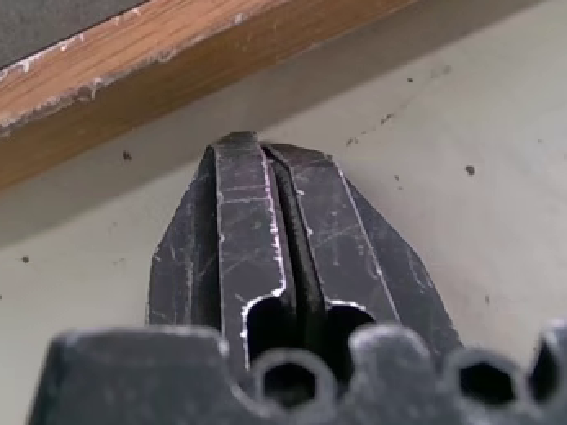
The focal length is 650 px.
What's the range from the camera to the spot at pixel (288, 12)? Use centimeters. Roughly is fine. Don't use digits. Ten centimetres
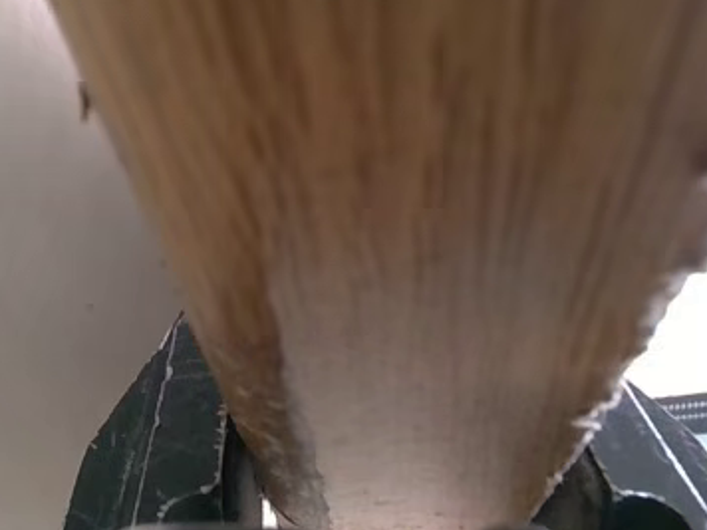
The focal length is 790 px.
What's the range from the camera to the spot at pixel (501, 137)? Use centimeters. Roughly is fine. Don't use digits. Five centimetres
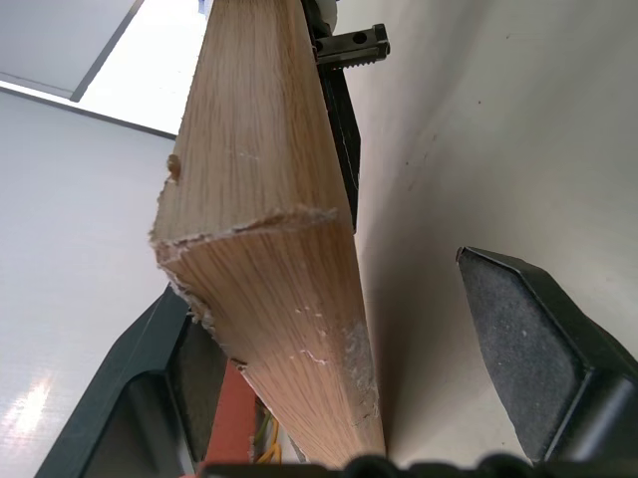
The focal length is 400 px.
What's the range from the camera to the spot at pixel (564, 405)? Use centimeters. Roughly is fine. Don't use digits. Six centimetres
